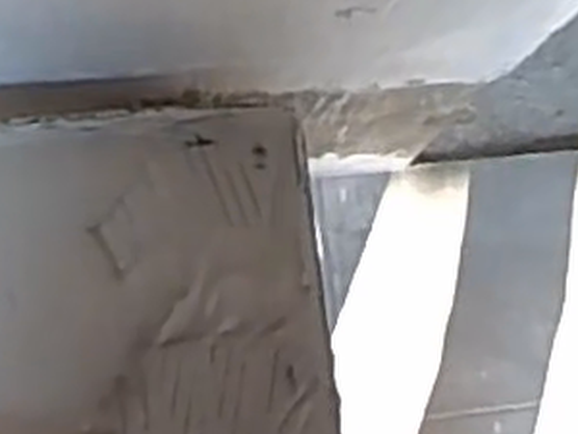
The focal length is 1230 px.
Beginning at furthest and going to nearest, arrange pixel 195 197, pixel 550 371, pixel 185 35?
pixel 550 371 > pixel 195 197 > pixel 185 35

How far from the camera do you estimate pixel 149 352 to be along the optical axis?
922 mm

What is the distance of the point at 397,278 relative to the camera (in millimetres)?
1419

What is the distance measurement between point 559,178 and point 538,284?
0.127 m

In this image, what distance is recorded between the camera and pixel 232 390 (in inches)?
36.30

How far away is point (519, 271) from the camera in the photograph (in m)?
1.426

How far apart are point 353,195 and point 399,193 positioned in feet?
0.181

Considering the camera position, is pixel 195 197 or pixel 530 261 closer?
pixel 195 197

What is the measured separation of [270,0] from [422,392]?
2.319ft

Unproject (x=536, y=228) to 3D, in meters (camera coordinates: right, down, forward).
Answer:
(0.287, 0.014, 1.436)

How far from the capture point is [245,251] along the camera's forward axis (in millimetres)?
934

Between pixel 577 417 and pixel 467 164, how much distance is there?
12.50 inches

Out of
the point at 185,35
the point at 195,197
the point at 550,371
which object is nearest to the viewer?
the point at 185,35

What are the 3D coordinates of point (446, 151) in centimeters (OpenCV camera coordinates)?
(18.7, -7.8, 147.6)

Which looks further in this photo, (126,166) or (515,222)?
(515,222)

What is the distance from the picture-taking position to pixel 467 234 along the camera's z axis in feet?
4.697

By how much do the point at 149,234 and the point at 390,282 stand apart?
534mm

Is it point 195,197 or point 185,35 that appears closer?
point 185,35

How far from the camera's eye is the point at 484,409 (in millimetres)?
1394

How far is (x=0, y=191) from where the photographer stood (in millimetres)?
923

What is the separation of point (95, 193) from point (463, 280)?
610 mm

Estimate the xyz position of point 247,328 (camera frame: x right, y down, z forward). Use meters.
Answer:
(-0.031, 0.084, 0.925)

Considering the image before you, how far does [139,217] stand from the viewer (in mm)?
936
